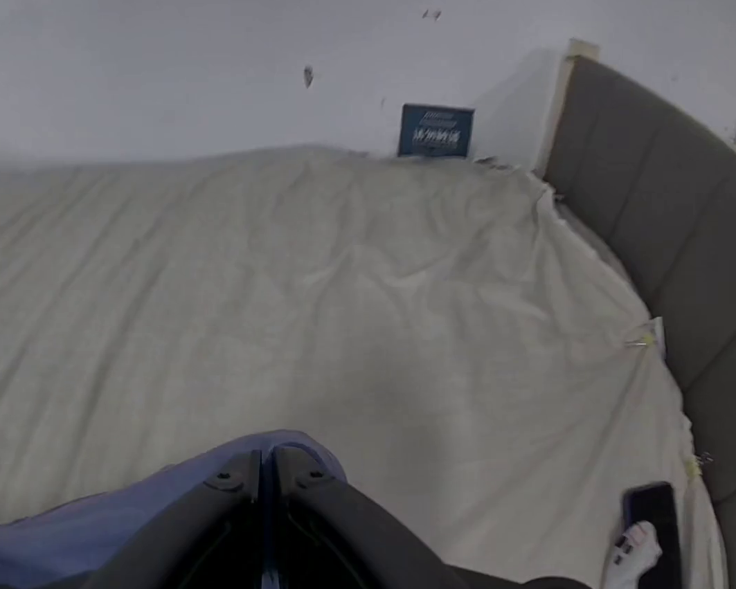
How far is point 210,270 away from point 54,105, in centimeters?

75.9 centimeters

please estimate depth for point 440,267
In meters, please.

0.592 meters

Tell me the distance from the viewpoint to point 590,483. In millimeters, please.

366 millimeters

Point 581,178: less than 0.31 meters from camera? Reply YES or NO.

NO

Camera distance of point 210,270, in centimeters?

55.2 centimeters

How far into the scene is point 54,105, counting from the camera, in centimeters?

72.3 centimeters

